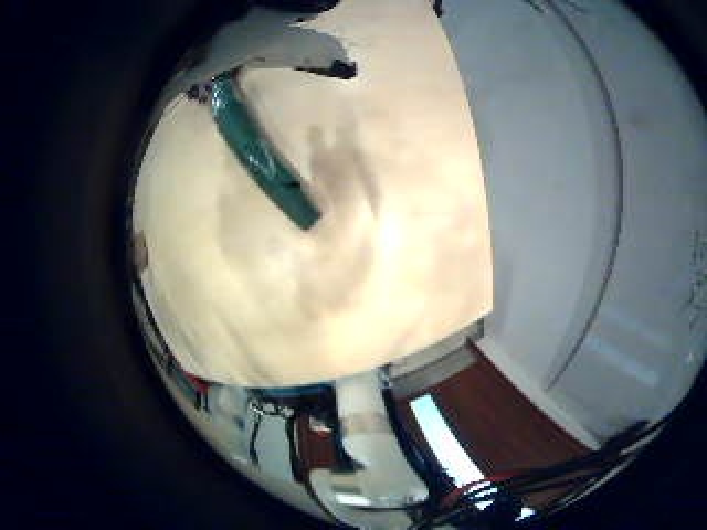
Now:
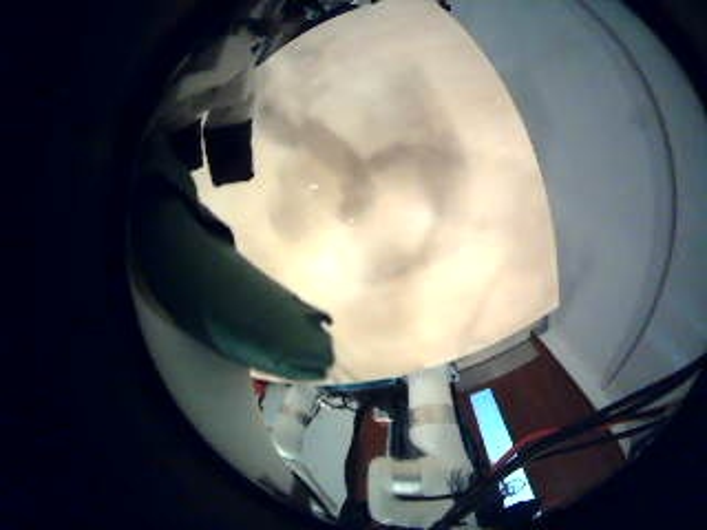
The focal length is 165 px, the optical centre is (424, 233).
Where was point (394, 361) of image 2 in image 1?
[321, 367]
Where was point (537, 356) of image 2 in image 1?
[475, 362]
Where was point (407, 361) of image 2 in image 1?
[334, 368]
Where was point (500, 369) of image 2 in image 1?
[437, 375]
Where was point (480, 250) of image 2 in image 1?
[411, 245]
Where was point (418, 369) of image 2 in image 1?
[346, 376]
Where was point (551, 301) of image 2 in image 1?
[484, 305]
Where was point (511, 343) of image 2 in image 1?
[447, 349]
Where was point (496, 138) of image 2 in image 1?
[442, 133]
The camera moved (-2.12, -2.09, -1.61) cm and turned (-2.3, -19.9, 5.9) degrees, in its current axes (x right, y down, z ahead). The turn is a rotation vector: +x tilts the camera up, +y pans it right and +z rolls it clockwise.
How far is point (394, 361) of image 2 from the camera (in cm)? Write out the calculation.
Same point in image 1: (321, 367)
Lens distortion: too large to triangulate
Depth ≈ 28.3 cm
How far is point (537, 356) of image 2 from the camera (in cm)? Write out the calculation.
Same point in image 1: (475, 362)
Lens distortion: too large to triangulate
Depth ≈ 97.3 cm
